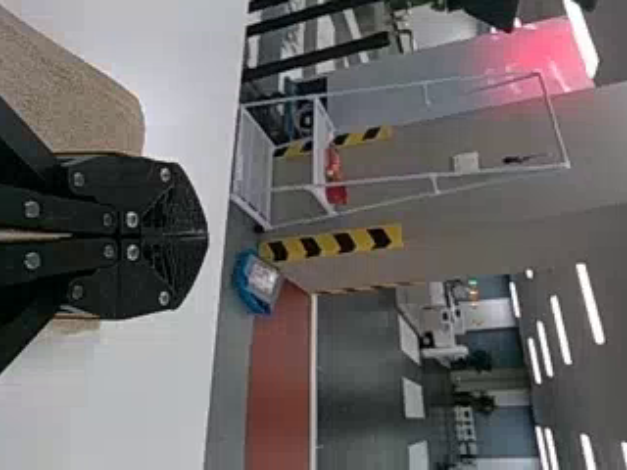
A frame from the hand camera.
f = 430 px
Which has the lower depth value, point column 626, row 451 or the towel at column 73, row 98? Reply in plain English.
Looking at point column 626, row 451 and the towel at column 73, row 98, what sits nearer the lens is the towel at column 73, row 98.
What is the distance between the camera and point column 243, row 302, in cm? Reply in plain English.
From the viewpoint of this photo, point column 243, row 302 is 219.1 centimetres away.
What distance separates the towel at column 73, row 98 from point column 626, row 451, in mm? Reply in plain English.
Straight-line distance, the towel at column 73, row 98 to point column 626, row 451: 6388 millimetres.
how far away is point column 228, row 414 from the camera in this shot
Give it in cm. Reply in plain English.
The range from the camera to point column 228, row 414 is 198.3 centimetres.
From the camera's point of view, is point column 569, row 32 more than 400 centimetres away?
no
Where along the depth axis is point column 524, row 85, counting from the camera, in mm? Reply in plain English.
The estimated depth of point column 524, row 85 from the camera is 2165 millimetres.
